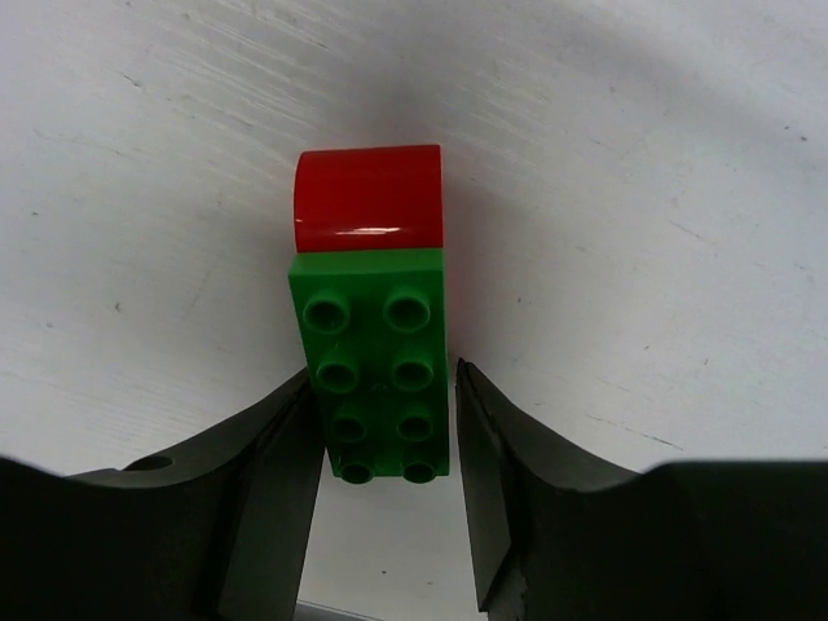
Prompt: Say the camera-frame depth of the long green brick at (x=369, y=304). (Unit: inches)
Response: 4.0 inches.

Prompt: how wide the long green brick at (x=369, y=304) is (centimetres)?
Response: 3.1 centimetres.

